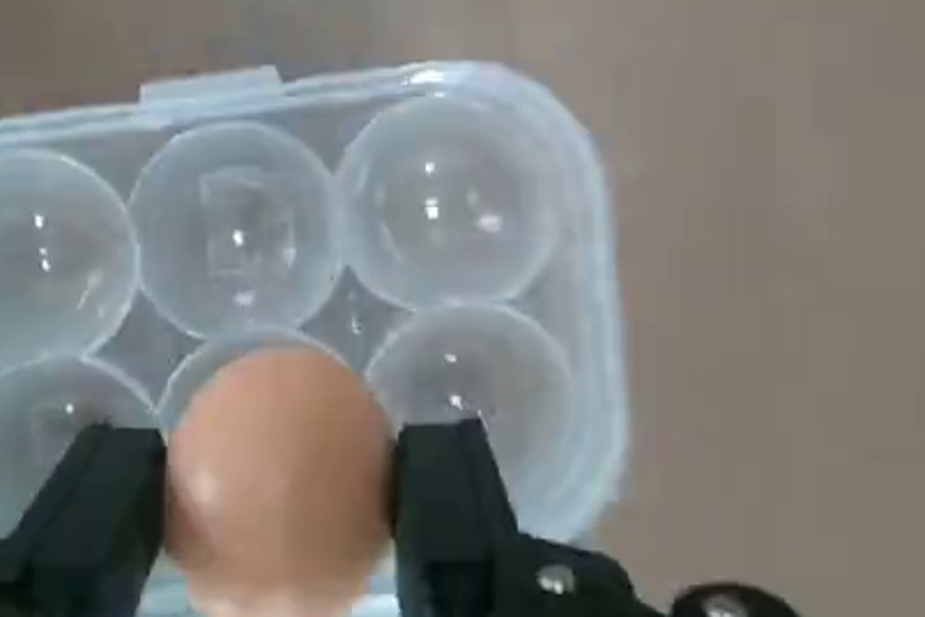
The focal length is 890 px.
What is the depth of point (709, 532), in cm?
23.2
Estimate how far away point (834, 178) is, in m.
0.226
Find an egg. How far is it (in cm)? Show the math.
Pixel: (279, 447)
Endpoints: (169, 496), (385, 496)
Size in pixels = 385 − 169 = 216 px
Actual size ≈ 3.1 cm
Depth = focal length × actual size ÷ size in pixels = 890 × 3.1 ÷ 216 = 12.8 cm
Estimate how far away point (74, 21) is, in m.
0.225
